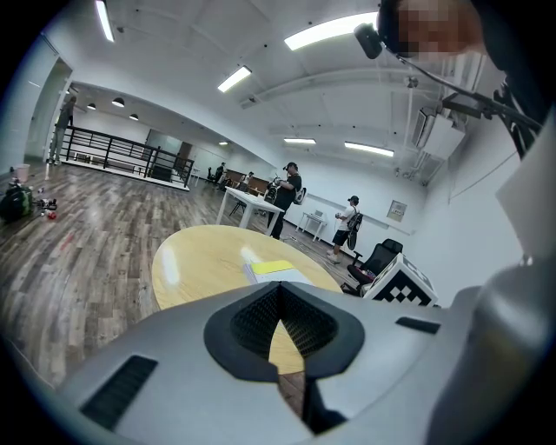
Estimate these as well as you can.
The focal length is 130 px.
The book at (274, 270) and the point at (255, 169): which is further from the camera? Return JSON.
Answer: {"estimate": "point at (255, 169)"}
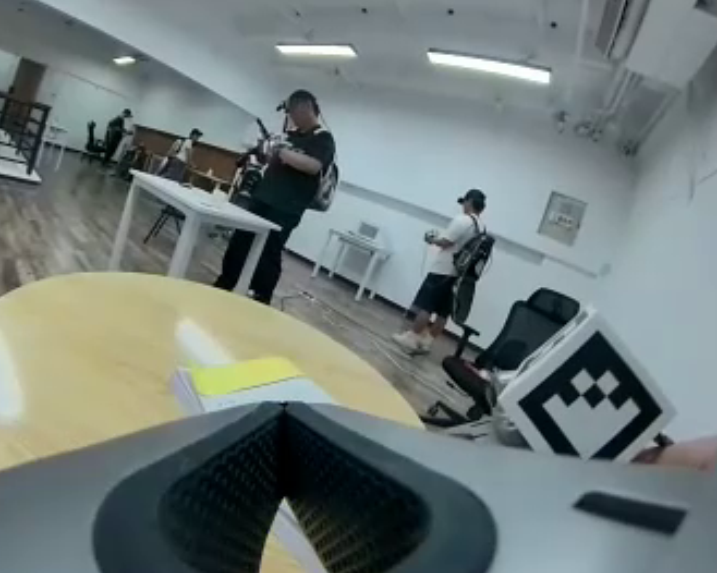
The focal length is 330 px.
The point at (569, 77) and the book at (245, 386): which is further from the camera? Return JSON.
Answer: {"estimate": "point at (569, 77)"}
